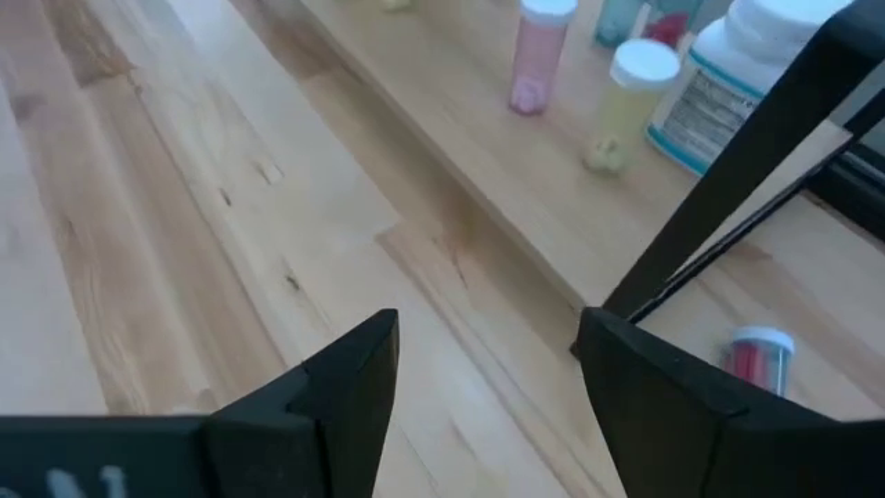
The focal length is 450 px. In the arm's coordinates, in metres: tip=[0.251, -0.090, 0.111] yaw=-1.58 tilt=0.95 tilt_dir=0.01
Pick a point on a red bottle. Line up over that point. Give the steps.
Red bottle: pixel (754, 363)
Going straight down, the gripper lands at: (477, 435)
Offset right in the image ≈ 0.134 m
Offset up in the image ≈ 0.030 m
Image right, in the arm's axes = (cos(yaw), sin(yaw)) = (cos(-1.58), sin(-1.58)) = (-0.009, -1.000)
Image up, in the arm's axes = (-sin(yaw), cos(yaw)) = (1.000, -0.009)
Move = offset right × image right + offset up × image up = 0.134 × (-0.009, -1.000) + 0.030 × (1.000, -0.009) = (0.029, -0.134) m
New position = tip + move = (0.251, -0.090) + (0.029, -0.134) = (0.280, -0.224) m
Length of the move = √(0.029² + (-0.134)²) = 0.137 m
Lined up before the move (within 0.02 m)? 0.137 ≥ 0.02, so no
